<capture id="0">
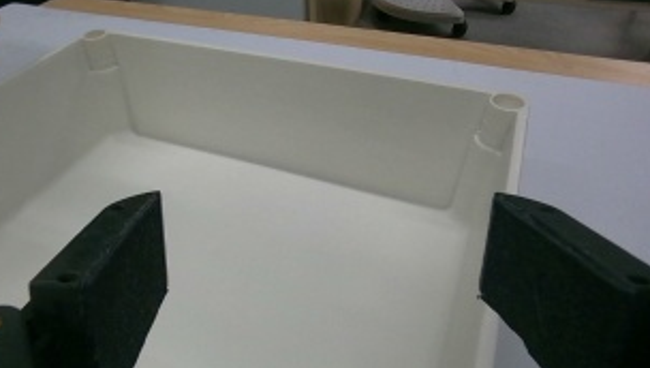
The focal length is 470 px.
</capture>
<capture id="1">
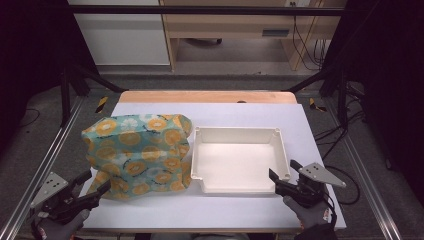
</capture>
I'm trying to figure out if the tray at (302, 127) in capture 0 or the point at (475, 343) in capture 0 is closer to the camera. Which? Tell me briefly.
The point at (475, 343) in capture 0 sits closer.

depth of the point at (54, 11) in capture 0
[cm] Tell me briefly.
I'd estimate 57.6 cm.

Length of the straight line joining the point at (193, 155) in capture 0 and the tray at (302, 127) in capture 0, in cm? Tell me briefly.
About 9.2 cm, straight-line.

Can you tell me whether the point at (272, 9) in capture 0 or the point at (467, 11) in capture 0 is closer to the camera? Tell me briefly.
Pretty sure it's the point at (272, 9) in capture 0.

